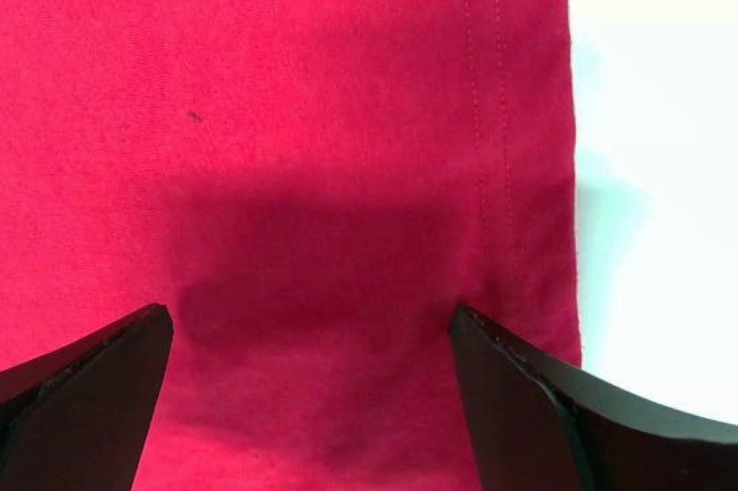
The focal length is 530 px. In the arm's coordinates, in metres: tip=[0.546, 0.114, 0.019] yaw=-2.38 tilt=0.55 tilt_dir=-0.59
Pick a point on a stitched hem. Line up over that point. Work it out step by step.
Stitched hem: at (493, 131)
Going straight down, the gripper lands at: (313, 310)
Gap right in the image ≈ 0.045 m
Gap up in the image ≈ 0.053 m
Image right, in the arm's axes = (cos(yaw), sin(yaw)) = (cos(-2.38), sin(-2.38)) = (-0.724, -0.690)
Image up, in the arm's axes = (-sin(yaw), cos(yaw)) = (0.690, -0.724)
Move = gap right × image right + gap up × image up = 0.045 × (-0.724, -0.690) + 0.053 × (0.690, -0.724) = (0.004, -0.069) m
Target = tip + move = (0.546, 0.114) + (0.004, -0.069) = (0.550, 0.045) m
Length of the move = √(0.004² + (-0.069)²) = 0.069 m
Lined up to begin with (within 0.02 m)? 0.069 ≥ 0.02, so no
